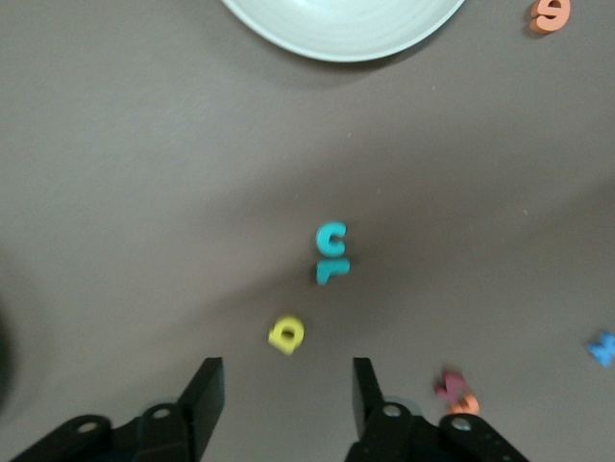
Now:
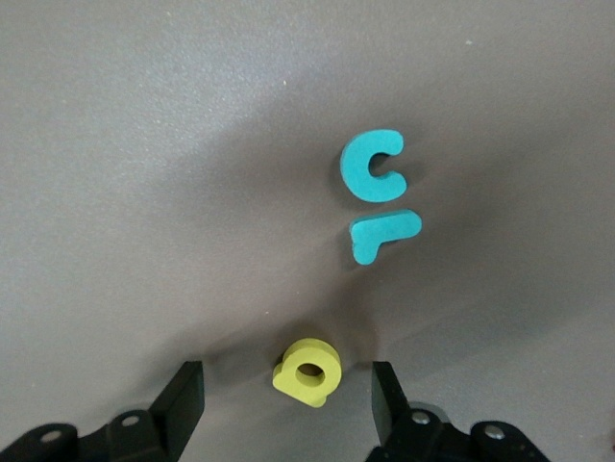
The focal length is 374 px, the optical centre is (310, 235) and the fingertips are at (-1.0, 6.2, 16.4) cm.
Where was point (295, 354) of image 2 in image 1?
[281, 323]
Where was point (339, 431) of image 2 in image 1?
[301, 371]
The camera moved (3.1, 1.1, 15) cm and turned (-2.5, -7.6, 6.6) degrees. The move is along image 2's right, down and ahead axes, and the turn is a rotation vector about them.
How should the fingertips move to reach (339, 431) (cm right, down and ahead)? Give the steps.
Match in image 1: (301, 371)
Lens distortion: small
Without the rotation = (301, 371) rotated by (2.5, 7.6, -6.6) degrees = (365, 351)
Parallax in y = 351 - 431 = -80 px
Pixels from centre = 351 - 235 = 116 px
Depth = (focal length * move down - pixels from centre * move ahead) / parallax = (374 * 1.1 - 116 * 15) / (-80) = (411.4 - 1740) / (-80) = -1328.6 / (-80) = 16.6 cm
Right of the camera = (x - centre x) * depth / focal length = (339 - 310) * 16.6 / 374 = 1.3 cm
Down from the camera = (y - centre y) * depth / focal length = (431 - 235) * 16.6 / 374 = 8.7 cm
From the fingertips = (right, down, depth) - fingertips = (1.3, 8.7, 16.6) - (-1.0, 6.2, 16.4) = (2.3, 2.5, 0.2) cm
If I closed now, would that point be between the fingertips? no
